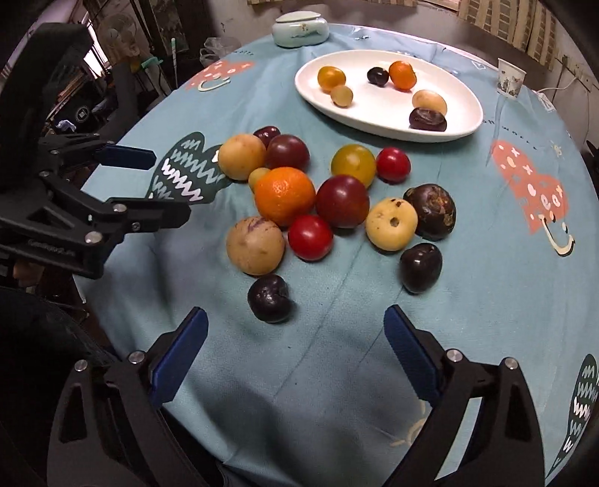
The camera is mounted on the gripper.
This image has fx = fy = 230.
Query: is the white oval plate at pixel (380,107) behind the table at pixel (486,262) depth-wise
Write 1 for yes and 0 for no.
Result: 1
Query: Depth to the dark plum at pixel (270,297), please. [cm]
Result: about 14.4cm
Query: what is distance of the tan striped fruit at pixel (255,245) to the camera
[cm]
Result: about 14.5cm
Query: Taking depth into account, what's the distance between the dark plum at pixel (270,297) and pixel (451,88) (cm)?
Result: about 37.2cm
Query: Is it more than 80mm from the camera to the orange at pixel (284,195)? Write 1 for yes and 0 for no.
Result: 1
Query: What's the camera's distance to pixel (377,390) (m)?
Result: about 0.122m
